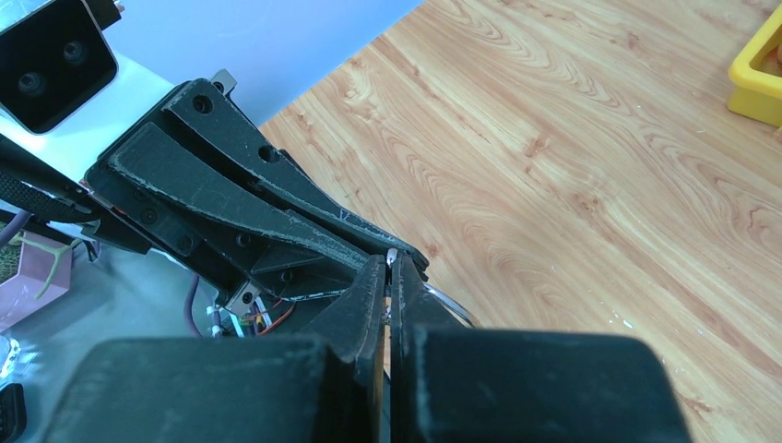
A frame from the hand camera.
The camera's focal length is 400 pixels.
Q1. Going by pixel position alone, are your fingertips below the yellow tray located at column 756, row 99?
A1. Yes.

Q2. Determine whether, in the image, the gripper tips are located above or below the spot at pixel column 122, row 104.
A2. Below.

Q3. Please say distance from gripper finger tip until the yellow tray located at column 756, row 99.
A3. Roughly 435 mm.

